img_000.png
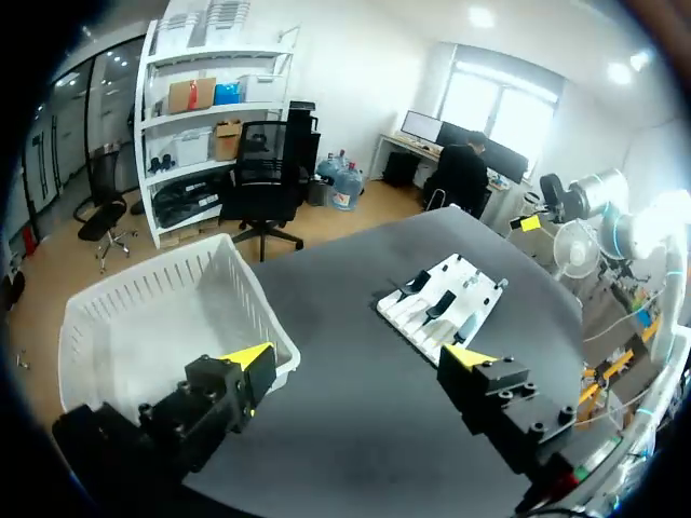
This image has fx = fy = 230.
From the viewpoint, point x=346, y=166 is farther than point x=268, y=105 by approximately 2.9 ft.
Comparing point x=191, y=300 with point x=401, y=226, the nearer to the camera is point x=191, y=300.
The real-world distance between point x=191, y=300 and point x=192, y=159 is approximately 4.9 ft.
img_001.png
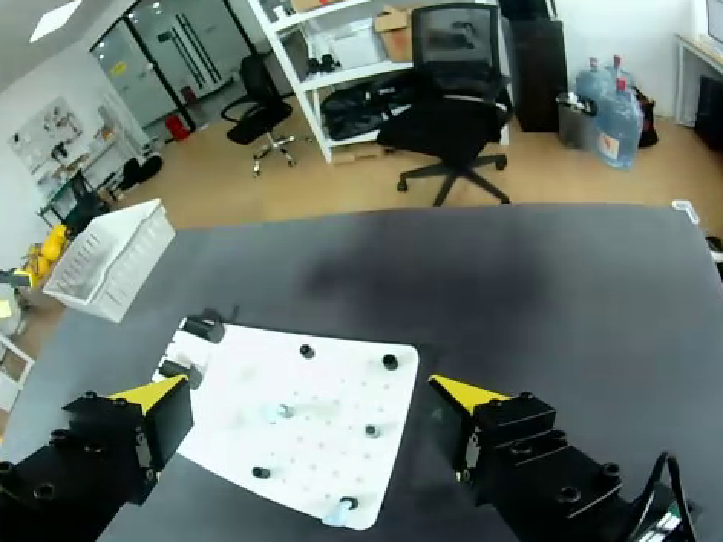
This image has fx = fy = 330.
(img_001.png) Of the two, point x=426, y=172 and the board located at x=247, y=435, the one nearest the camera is the board located at x=247, y=435.
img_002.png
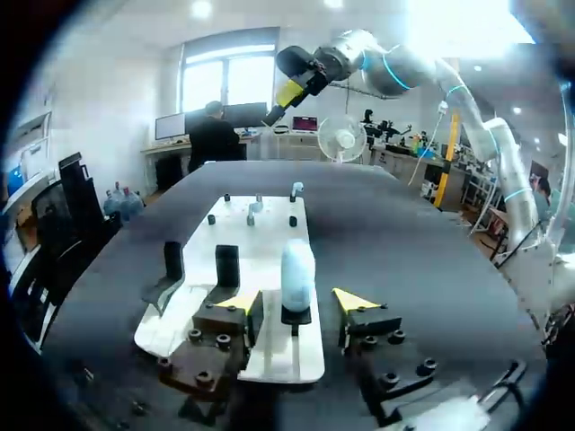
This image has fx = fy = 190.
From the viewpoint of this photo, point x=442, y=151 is 7.0 ft away.
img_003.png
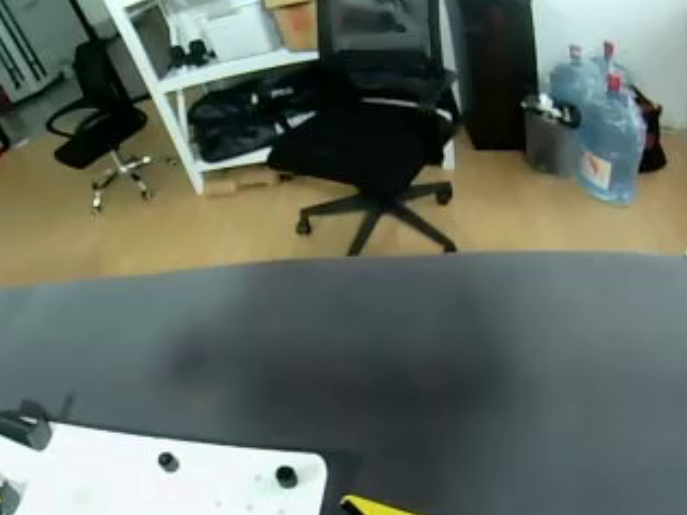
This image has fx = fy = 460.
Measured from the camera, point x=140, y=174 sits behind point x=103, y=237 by 1.4 ft.
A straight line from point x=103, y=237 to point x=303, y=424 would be 6.6 ft long.
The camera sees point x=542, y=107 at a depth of 5.8 ft.
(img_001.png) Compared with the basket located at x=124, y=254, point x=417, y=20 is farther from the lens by 2.4 ft.
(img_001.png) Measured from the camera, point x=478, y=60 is 4.0 ft away.
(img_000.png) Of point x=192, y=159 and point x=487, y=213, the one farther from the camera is point x=487, y=213.
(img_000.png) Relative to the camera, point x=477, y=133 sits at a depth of 4.9 ft.
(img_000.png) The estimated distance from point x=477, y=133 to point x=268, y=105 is 5.5 ft.
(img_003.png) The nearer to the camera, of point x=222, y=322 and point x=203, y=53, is point x=222, y=322.
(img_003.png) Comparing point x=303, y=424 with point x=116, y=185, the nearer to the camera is point x=303, y=424.
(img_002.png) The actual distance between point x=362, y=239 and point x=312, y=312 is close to 0.5 ft.
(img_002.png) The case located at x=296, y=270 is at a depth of 0.4 ft.
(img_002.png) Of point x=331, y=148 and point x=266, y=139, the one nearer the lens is point x=331, y=148.
